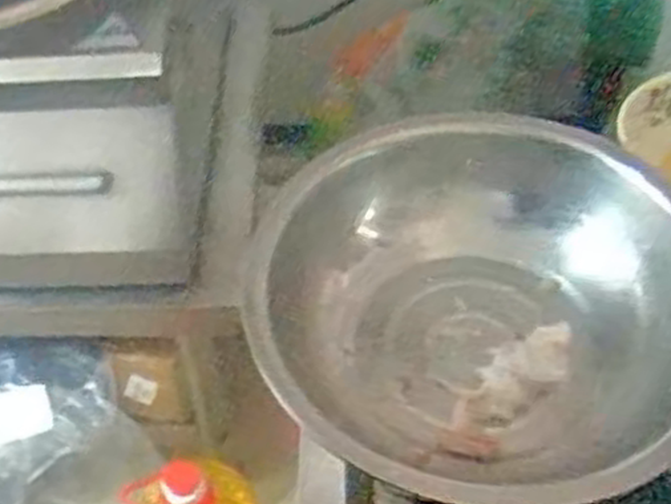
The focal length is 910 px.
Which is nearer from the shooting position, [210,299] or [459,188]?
[459,188]

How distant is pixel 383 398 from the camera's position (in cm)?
56.5

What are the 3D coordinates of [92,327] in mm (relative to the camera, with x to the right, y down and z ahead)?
(-277, 86, 1024)

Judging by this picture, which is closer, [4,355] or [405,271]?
[405,271]

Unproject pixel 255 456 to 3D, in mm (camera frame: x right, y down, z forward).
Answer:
(-112, 288, 1277)

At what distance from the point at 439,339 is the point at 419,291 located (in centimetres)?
3.6

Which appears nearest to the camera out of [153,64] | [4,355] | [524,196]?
[524,196]

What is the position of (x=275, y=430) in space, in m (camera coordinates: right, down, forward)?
(-0.082, 0.245, 1.249)

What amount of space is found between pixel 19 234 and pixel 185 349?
333mm

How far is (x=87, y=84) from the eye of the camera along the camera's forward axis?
0.85 metres

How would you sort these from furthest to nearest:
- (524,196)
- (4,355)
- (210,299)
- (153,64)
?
(4,355) > (210,299) > (153,64) > (524,196)

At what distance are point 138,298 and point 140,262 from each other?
0.07 meters

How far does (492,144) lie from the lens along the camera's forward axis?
59.6 cm

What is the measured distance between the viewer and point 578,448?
0.53 metres

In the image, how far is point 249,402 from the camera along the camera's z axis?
4.017 feet

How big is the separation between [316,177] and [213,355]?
62.2cm

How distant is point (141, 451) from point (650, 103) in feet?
2.84

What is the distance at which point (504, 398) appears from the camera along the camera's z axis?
1.779 feet

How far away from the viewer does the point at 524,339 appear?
0.56 m

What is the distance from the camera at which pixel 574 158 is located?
57.2 cm

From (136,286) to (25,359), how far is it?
33.9cm

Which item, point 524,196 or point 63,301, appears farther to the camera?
point 63,301

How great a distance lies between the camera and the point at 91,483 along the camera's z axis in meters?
1.26
